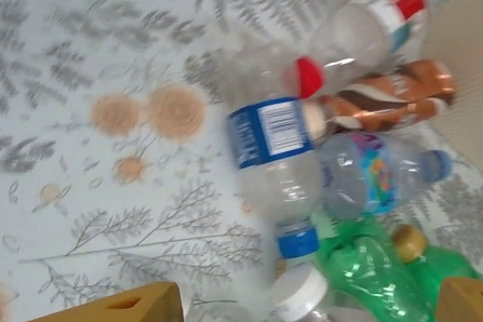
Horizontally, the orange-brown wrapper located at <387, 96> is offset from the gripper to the right.
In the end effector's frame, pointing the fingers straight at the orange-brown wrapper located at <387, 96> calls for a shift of 6.9 cm to the right and 4.9 cm down.
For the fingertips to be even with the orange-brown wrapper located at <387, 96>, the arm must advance 27.8 cm.
